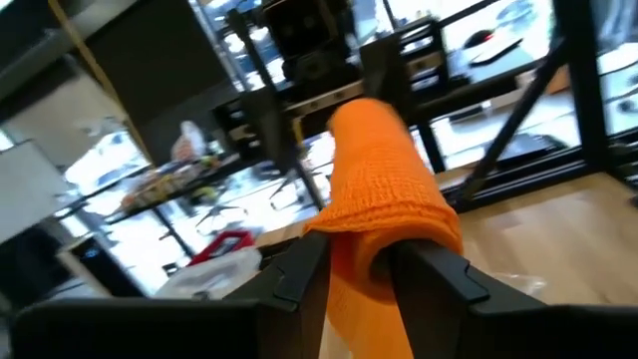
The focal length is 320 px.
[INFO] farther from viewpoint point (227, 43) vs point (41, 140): point (41, 140)
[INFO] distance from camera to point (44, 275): 3.88 m
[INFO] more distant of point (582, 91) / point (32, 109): point (32, 109)
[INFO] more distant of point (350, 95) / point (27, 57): point (27, 57)
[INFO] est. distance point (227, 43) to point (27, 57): 2.17 m
